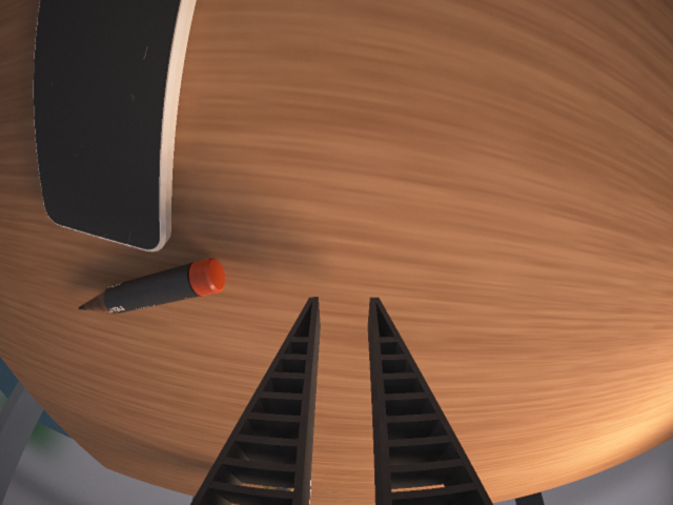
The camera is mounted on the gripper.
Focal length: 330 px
The marker near (161, 287) or the phone near (109, 114): which one is nearer the camera? Format: JSON
=> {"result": "phone"}
Tell me how far into the scene pixel (34, 166) sits, measured from the camera. Measure in cm. Format: JSON
=> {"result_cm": 10.1}
Would pixel (572, 452) be farther from the viewpoint than pixel (381, 197)? Format: JSON
=> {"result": true}
